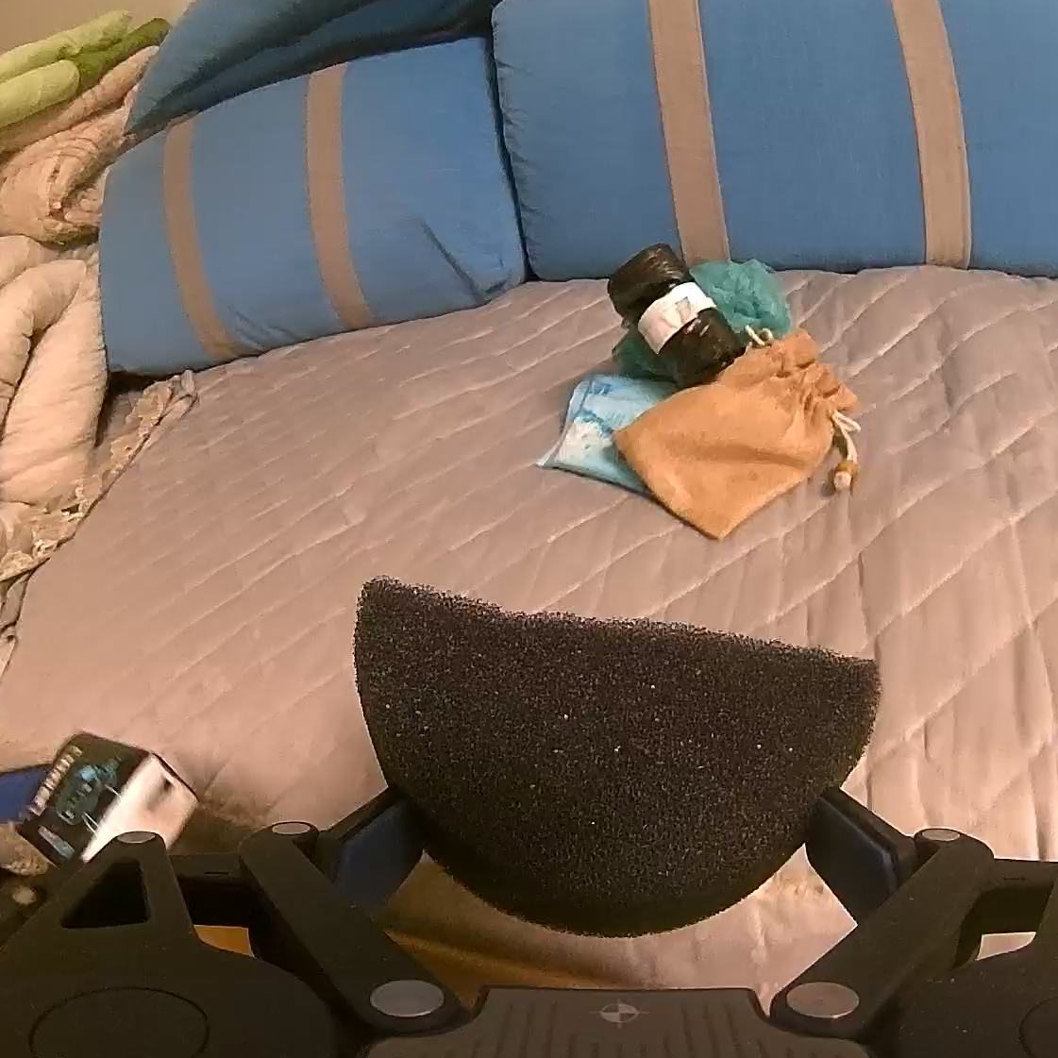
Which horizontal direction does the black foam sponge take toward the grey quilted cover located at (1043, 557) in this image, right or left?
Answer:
right
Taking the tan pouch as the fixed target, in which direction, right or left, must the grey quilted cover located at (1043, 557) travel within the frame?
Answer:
left
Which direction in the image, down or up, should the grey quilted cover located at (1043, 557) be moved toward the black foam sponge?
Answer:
down
